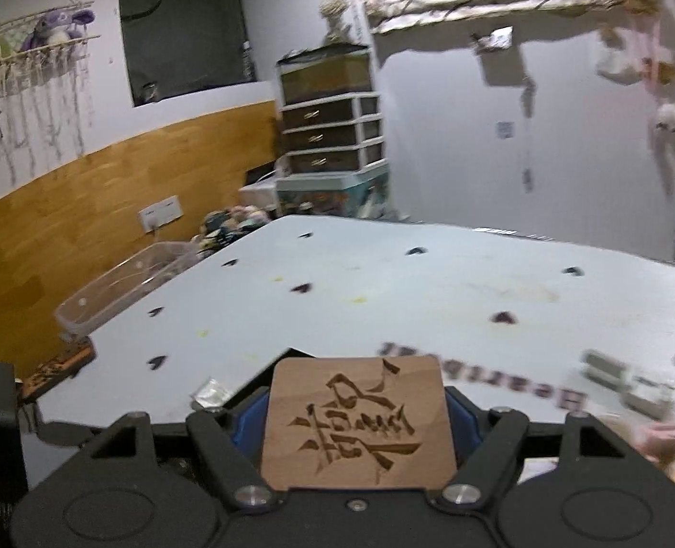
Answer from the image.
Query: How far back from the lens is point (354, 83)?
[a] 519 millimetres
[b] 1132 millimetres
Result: [b]
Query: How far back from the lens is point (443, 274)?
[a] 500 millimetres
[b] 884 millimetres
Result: [a]
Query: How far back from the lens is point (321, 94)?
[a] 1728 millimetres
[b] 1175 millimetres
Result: [b]
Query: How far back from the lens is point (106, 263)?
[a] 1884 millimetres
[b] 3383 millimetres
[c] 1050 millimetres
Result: [c]
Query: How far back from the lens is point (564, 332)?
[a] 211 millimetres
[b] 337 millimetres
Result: [b]
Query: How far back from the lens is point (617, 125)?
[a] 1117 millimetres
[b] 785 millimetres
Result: [b]
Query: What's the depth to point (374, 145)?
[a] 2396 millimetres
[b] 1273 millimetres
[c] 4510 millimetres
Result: [b]
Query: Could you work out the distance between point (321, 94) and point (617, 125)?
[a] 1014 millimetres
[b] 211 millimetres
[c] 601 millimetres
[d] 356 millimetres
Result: [a]
